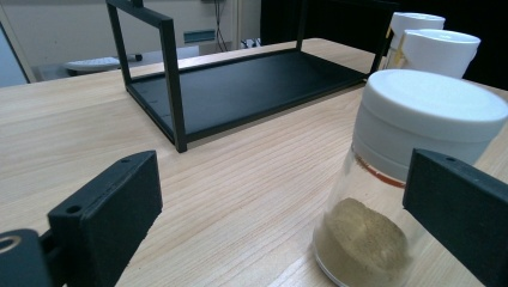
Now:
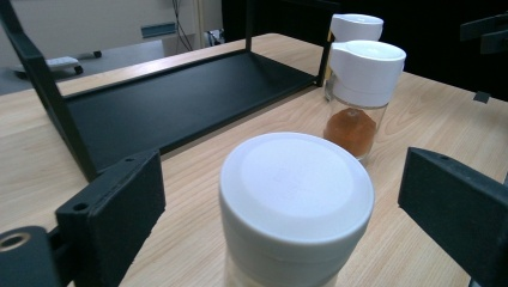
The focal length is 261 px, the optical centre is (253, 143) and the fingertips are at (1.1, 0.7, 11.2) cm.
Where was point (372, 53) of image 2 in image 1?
[444, 37]
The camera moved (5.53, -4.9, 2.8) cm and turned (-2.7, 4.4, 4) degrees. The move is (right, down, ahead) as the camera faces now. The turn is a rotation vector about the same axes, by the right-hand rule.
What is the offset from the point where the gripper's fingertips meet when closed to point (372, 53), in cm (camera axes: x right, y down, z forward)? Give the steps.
Match in image 1: (444, 37)
Lens distortion: small
Without the rotation = (444, 37) rotated by (2.7, -4.4, -4) degrees = (411, 16)
Parallax in x = 411 - 372 = 39 px
Pixels from centre = 411 - 253 = 158 px
Depth = (focal length * move right - pixels from centre * move ahead) / parallax = (261 * 5.53 - 158 * 2.8) / 39 = (1443.33 - 442.4) / 39 = 1000.93 / 39 = 25.7 cm
Right of the camera = (x - centre x) * depth / focal length = (372 - 253) * 25.7 / 261 = 11.7 cm
Down from the camera = (y - centre y) * depth / focal length = (53 - 143) * 25.7 / 261 = -8.9 cm
Offset = (right, down, depth) - fingertips = (11.7, -8.9, 25.7) - (1.1, 0.7, 11.2) = (10.6, -9.6, 14.5) cm
Would the fingertips close on that exact spot? no
